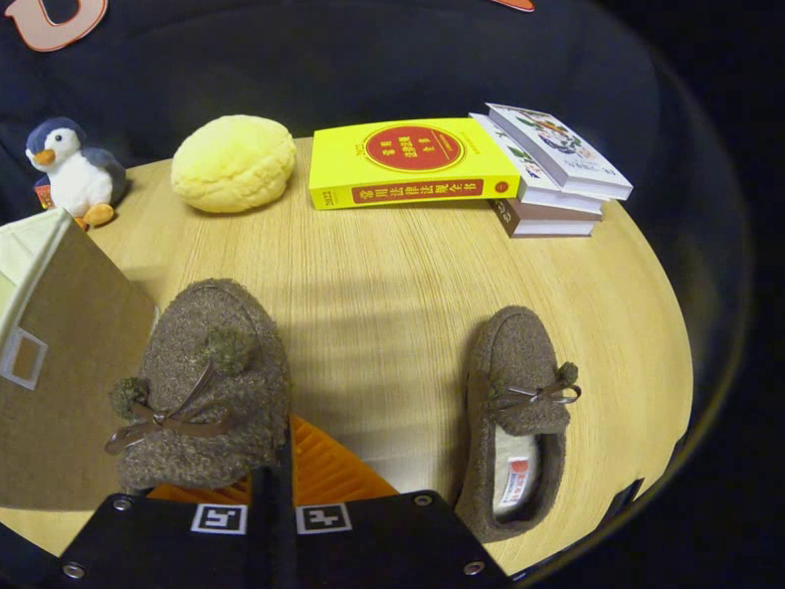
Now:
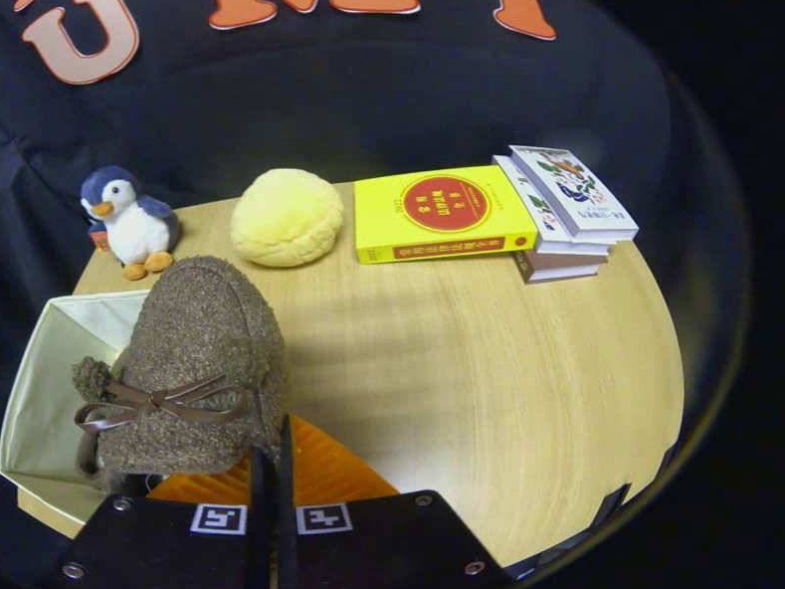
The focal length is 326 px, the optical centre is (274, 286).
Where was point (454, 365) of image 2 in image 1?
[427, 324]
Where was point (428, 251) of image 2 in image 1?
[393, 193]
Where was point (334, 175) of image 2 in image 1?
[294, 126]
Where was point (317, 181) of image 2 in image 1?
[270, 122]
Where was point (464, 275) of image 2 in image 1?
[437, 225]
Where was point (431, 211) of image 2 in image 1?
[396, 153]
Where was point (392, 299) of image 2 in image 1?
[349, 247]
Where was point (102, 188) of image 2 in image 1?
[46, 136]
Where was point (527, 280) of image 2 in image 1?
[512, 233]
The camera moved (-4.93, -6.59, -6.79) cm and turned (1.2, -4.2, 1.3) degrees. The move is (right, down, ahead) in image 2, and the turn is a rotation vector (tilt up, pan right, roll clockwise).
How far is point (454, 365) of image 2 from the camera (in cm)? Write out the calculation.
In image 1: (427, 324)
Lens distortion: too large to triangulate
Depth ≈ 34.1 cm
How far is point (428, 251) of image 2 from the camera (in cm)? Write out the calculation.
In image 1: (393, 193)
Lens distortion: too large to triangulate
Depth ≈ 42.2 cm
